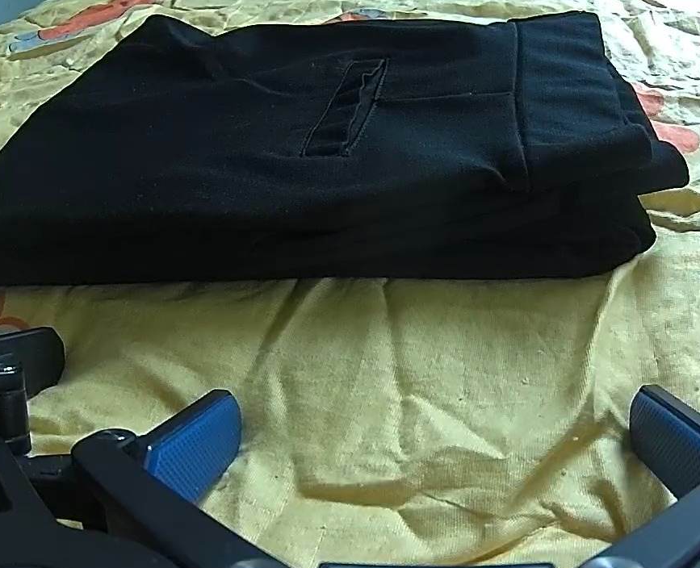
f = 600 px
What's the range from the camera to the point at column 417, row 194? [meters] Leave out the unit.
0.164

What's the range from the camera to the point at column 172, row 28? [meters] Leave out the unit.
0.295

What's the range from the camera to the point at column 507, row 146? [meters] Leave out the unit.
0.170

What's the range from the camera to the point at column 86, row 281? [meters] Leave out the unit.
0.184

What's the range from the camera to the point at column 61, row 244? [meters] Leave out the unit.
0.177

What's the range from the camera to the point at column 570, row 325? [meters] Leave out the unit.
0.157

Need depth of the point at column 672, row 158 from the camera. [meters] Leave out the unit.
0.169

